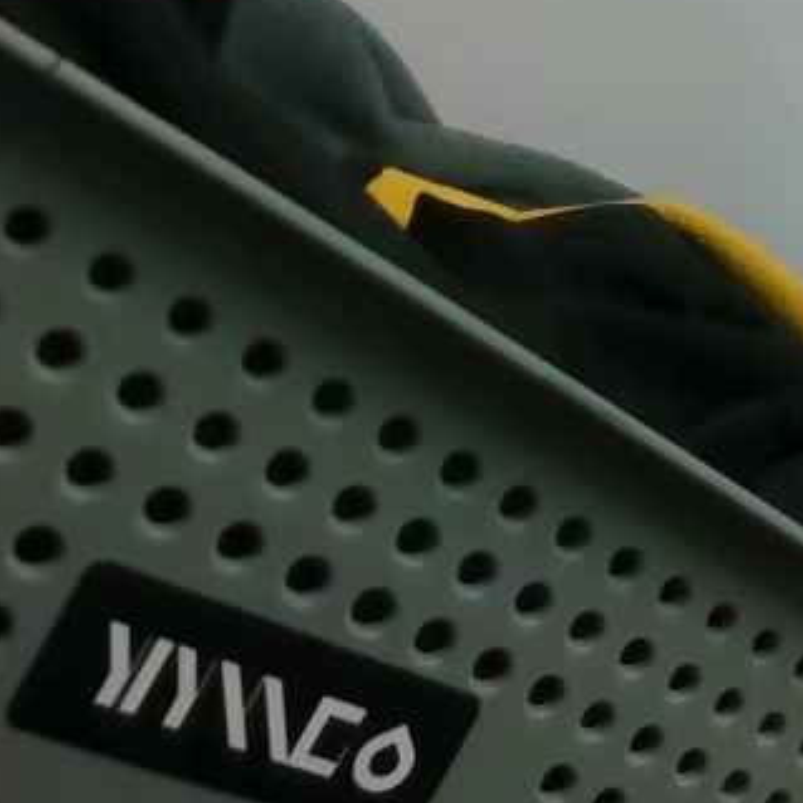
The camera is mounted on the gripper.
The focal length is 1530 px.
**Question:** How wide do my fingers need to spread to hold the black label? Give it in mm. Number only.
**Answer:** 20

